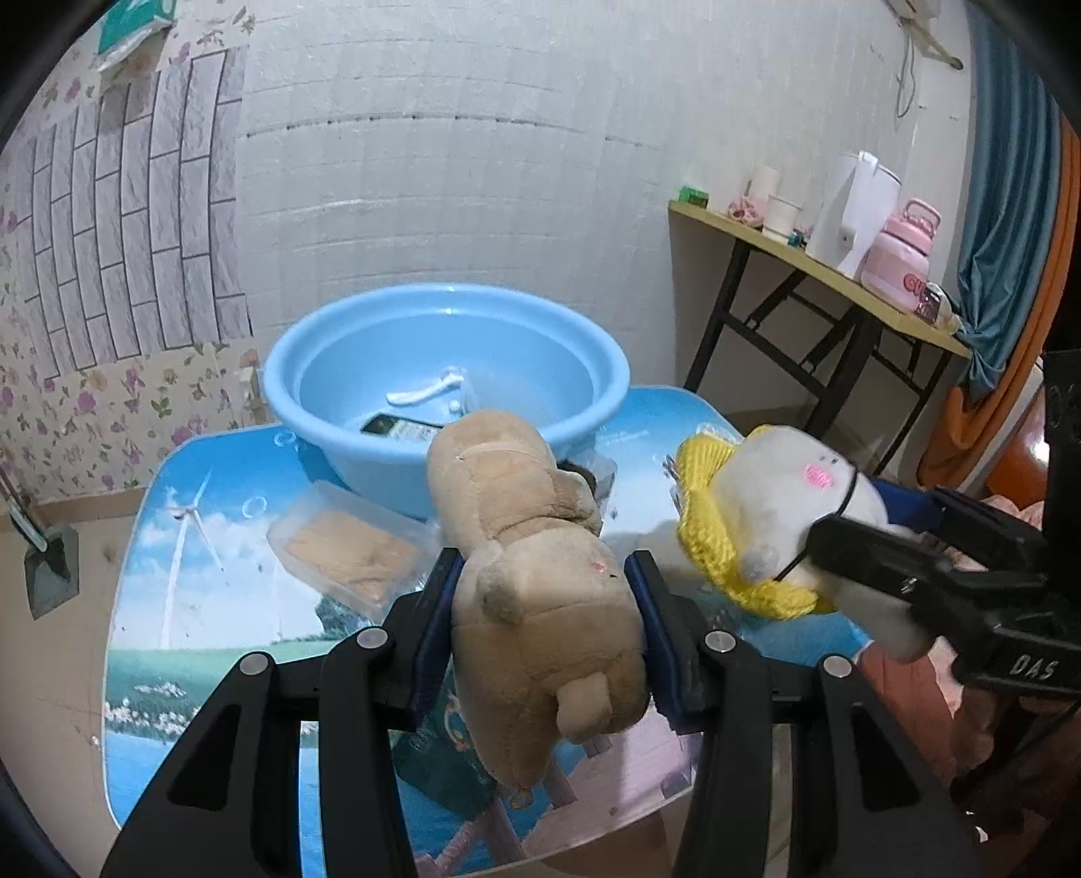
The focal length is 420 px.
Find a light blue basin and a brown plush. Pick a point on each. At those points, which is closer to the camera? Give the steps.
Light blue basin: at (534, 358), depth ≈ 36.7 cm
Brown plush: at (549, 641), depth ≈ 8.0 cm
Depths: 8.0 < 36.7
Closer to the camera: brown plush
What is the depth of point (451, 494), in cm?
12.0
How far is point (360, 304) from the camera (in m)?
0.324
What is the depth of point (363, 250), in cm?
65.2
